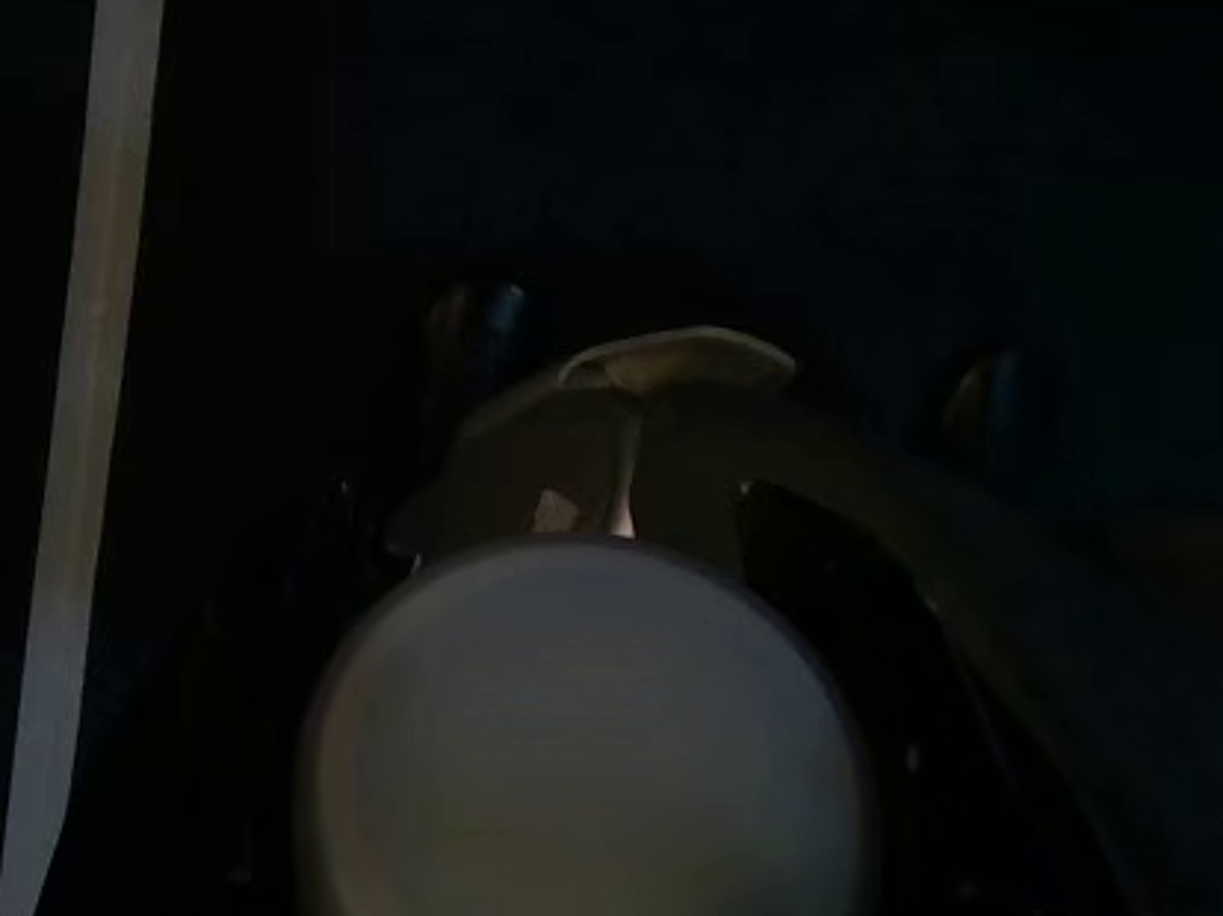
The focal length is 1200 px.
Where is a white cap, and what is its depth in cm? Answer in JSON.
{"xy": [583, 802], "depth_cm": 7.5}
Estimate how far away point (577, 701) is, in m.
0.078
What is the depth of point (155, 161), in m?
0.570
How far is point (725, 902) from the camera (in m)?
0.071
